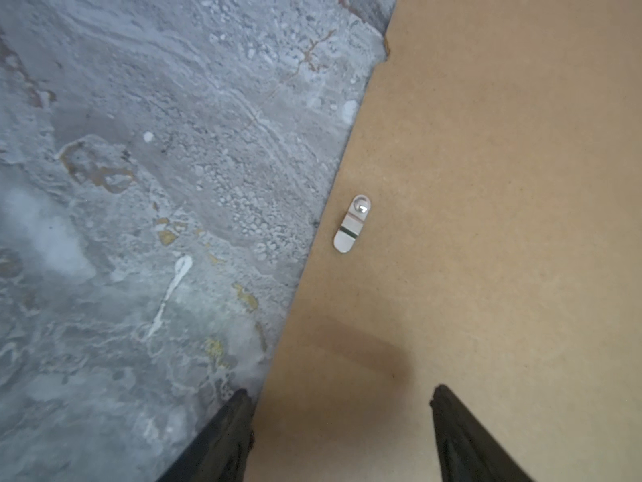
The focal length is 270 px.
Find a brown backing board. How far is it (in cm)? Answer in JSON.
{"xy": [533, 280], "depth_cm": 12.0}
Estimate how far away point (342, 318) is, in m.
0.10
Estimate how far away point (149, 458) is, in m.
0.09
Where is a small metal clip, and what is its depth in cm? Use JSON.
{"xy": [351, 226], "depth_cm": 10.6}
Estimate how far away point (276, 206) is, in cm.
10.5
